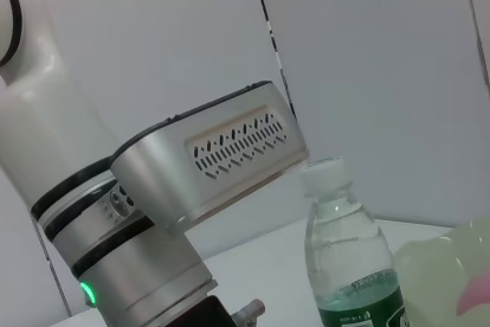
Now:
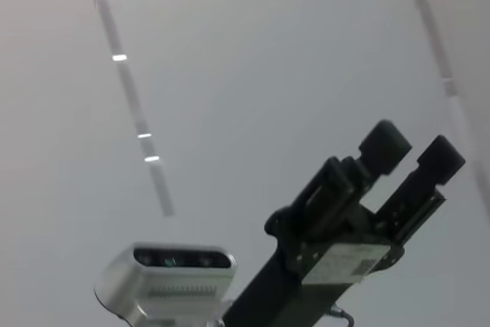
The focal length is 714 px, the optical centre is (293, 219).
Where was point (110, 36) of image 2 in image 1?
out of view
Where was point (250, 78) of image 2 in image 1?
out of view
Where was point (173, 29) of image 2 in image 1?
out of view
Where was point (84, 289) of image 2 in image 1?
out of view
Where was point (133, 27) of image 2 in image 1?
out of view
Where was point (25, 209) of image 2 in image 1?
out of view
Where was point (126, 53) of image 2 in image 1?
out of view
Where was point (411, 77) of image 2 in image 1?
out of view
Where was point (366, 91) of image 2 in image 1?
out of view
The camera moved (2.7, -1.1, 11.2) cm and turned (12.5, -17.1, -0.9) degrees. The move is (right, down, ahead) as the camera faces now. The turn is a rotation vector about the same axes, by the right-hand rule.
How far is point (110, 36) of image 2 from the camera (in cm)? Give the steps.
Same point in image 1: out of view, so can't triangulate
Depth by eye ~ 87.0 cm
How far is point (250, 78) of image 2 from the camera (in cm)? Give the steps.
Same point in image 1: out of view, so can't triangulate
Depth by eye ~ 90.1 cm
